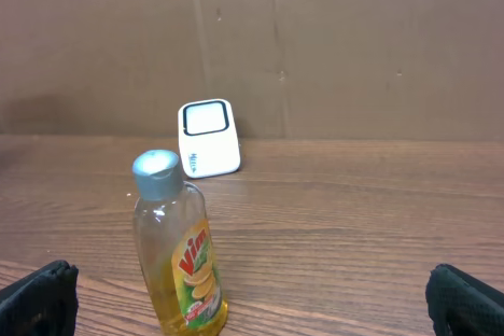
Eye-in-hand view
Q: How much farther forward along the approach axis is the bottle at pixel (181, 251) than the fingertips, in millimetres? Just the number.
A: 120
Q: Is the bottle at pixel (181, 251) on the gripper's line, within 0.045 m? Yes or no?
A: No
